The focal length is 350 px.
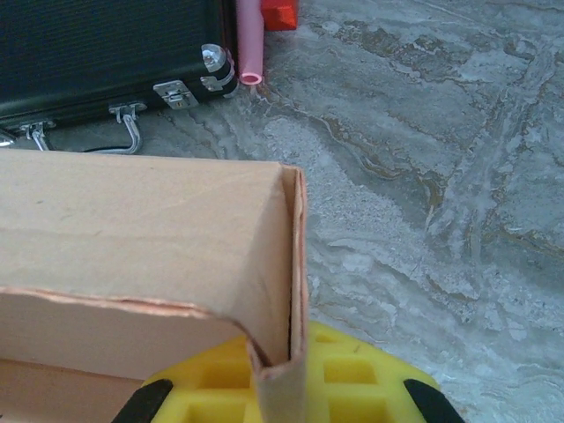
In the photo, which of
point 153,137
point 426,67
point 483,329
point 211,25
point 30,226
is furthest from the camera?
point 153,137

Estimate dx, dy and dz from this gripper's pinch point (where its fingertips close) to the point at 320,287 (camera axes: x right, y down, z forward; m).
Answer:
(0.029, 0.027, 0.189)

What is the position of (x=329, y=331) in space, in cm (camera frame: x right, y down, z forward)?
(1.1, 3.0, 8.5)

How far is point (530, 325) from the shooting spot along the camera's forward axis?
0.252 meters

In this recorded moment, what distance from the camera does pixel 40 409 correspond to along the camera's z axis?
0.131 m

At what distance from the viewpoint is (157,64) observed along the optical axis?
0.910 ft

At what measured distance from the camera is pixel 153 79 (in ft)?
0.928

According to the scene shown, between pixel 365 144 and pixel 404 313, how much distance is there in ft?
0.471

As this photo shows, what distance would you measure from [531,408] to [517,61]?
0.904 feet

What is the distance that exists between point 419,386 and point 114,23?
1.133ft

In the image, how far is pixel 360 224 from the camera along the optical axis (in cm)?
28.7

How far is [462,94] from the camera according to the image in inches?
11.65

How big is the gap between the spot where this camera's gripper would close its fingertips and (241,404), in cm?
3.6

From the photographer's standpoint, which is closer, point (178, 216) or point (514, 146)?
point (178, 216)

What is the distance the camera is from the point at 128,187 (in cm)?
8.2

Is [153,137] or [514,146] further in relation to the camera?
[153,137]

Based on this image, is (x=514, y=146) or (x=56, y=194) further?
(x=514, y=146)

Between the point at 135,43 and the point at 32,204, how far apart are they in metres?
0.259

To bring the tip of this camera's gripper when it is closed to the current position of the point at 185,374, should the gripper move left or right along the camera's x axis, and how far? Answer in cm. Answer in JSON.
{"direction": "left", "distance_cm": 2.0}

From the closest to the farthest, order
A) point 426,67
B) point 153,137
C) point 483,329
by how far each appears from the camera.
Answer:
point 483,329, point 426,67, point 153,137

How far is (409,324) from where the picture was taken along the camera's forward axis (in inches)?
10.44

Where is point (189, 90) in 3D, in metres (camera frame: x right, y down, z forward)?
(-0.082, -0.106, 0.299)

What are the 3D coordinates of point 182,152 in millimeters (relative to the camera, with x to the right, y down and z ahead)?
(-96, -57, 329)

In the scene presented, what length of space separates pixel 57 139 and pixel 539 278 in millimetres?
456

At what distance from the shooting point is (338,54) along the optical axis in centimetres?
32.3

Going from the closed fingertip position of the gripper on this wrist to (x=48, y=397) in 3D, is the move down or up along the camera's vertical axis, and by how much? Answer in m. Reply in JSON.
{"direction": "down", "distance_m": 0.037}

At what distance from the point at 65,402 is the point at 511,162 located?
0.328m
